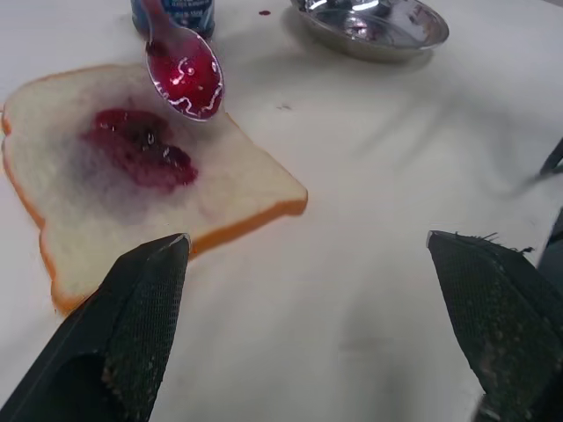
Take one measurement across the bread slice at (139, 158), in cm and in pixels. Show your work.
Actual size ≈ 10.3 cm
Edge pixels: (26, 207), (231, 120)
Size in pixels = √((231 − 26)² + (207 − 120)²) = 223 px
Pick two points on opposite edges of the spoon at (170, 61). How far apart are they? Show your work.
Actual size ≈ 2.8 cm
Edge pixels: (149, 72), (207, 43)
Size in pixels = √((207 − 149)² + (72 − 43)²) = 65 px
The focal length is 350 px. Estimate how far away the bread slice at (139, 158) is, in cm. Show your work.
Distance = focal length × actual size / size in pixels = 350 × 10.3 / 223 = 16.2 cm
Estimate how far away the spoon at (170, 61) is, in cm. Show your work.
Distance = focal length × actual size / size in pixels = 350 × 2.8 / 65 = 15.1 cm
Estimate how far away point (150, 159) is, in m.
0.160
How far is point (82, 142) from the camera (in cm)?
16.0
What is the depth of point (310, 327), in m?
0.135
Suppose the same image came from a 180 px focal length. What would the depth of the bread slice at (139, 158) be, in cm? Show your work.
Distance = focal length × actual size / size in pixels = 180 × 10.3 / 223 = 8.3 cm
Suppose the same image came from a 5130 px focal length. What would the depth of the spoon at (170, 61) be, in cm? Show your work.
Distance = focal length × actual size / size in pixels = 5130 × 2.8 / 65 = 221.0 cm
